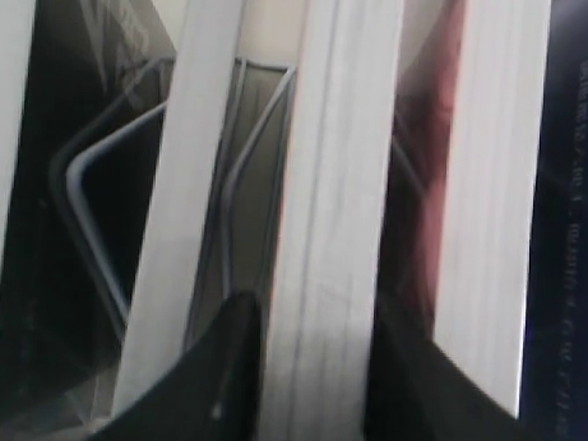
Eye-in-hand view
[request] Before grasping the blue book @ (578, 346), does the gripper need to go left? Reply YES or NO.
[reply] NO
